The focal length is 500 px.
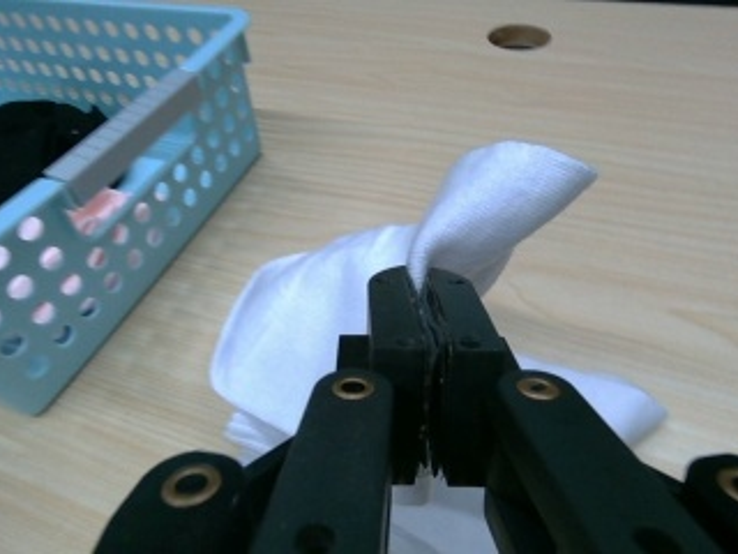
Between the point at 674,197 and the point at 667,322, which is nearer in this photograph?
the point at 667,322

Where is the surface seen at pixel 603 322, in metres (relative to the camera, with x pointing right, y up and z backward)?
(0.100, -0.019, -0.214)

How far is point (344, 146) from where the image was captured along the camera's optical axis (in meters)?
0.32

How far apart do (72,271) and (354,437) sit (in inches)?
7.09

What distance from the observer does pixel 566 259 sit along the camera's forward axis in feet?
0.79

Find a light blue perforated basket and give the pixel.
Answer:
(171, 151)

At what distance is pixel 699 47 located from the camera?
1.204ft

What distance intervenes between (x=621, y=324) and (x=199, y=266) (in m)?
0.20

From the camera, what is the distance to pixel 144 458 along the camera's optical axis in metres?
0.19

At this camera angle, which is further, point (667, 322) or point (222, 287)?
point (222, 287)

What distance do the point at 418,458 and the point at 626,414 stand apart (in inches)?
4.95

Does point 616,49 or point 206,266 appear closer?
point 206,266

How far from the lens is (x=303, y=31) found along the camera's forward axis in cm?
44.1

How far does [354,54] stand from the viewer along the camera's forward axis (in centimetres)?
40.1

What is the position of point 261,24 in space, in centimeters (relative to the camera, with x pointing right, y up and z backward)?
(-9.8, 23.2, -45.9)

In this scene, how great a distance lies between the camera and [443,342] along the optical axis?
0.270 feet

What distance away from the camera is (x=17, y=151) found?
0.967 feet

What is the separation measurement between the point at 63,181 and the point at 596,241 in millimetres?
230

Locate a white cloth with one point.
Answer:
[344,294]
